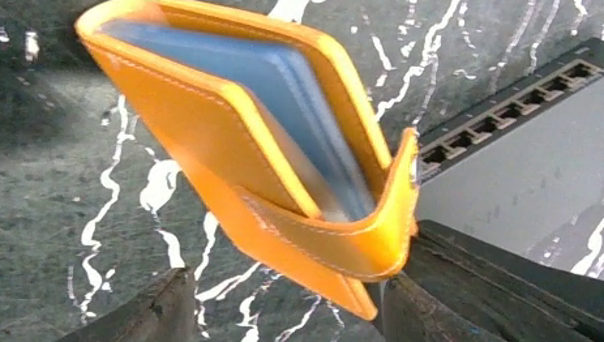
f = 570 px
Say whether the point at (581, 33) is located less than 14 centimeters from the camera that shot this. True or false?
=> false
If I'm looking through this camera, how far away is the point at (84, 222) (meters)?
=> Roughly 0.189 meters.
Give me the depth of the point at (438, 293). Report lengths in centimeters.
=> Close to 15.5 centimeters.
